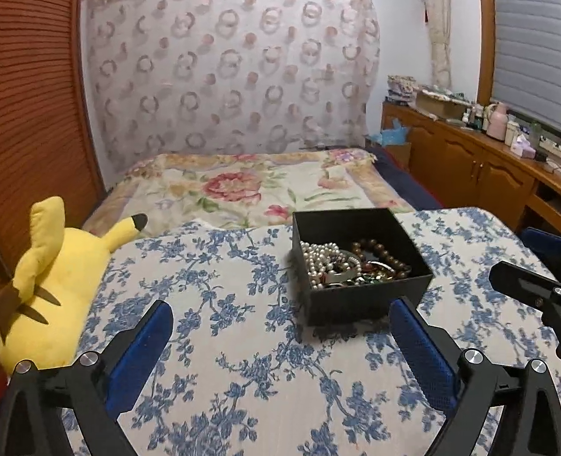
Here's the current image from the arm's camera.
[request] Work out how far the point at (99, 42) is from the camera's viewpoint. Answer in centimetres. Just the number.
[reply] 132.9
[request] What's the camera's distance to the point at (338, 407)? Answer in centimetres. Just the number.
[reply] 18.6
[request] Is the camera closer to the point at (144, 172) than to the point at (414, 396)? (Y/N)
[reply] N
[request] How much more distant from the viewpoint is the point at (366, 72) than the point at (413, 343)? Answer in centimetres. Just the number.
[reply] 178.6
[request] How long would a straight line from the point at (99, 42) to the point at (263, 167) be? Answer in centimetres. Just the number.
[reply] 170.5
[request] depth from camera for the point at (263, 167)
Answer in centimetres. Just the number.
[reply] 131.7
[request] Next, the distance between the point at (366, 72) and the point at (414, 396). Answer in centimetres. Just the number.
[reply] 228.6
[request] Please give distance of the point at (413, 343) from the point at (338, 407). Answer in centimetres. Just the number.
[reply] 14.8
